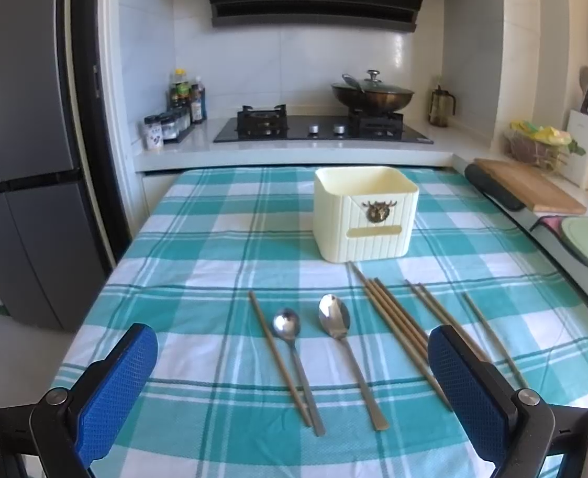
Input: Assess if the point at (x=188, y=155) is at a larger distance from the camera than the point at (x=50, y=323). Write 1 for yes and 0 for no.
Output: 0
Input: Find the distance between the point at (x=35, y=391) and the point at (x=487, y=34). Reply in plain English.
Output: Measured point to point, the point at (x=35, y=391) and the point at (x=487, y=34) are 238.3 cm apart.
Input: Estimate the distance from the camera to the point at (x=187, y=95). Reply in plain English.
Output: Measured from the camera, the point at (x=187, y=95) is 122.8 cm away.
